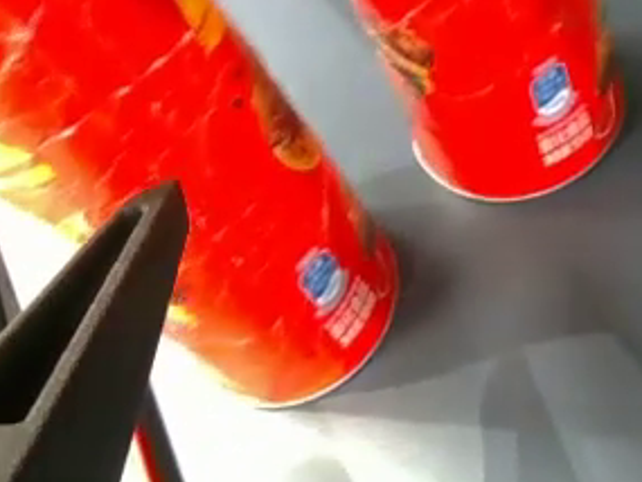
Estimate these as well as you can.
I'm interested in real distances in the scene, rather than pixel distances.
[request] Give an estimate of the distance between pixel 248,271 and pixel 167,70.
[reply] 5.3 cm
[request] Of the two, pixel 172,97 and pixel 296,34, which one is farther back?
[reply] Pixel 296,34
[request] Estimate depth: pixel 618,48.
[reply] 23.0 cm
